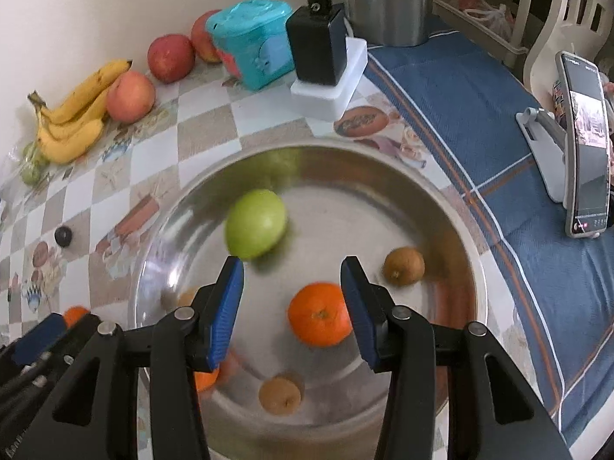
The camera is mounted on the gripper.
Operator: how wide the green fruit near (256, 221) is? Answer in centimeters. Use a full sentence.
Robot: The width across the green fruit near (256, 221) works out to 5.1 cm.
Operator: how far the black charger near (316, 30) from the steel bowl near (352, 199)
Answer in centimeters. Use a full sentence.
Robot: The black charger near (316, 30) and the steel bowl near (352, 199) sit about 13.2 cm from each other.
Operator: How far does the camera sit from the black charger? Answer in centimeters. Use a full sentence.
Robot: The z-distance from the camera to the black charger is 17.0 cm.
